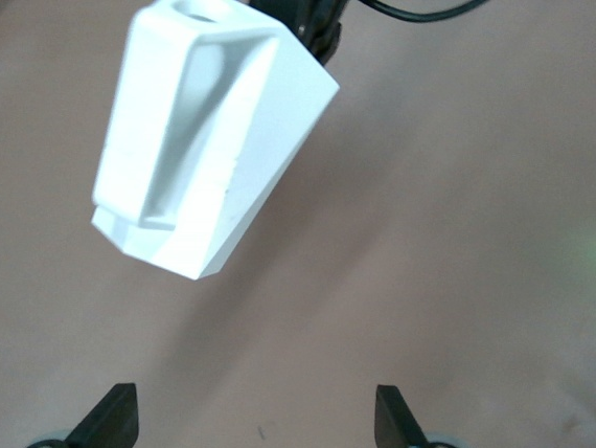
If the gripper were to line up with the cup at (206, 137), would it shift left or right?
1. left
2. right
1. left
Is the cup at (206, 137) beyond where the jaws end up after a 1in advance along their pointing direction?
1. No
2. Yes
2. Yes
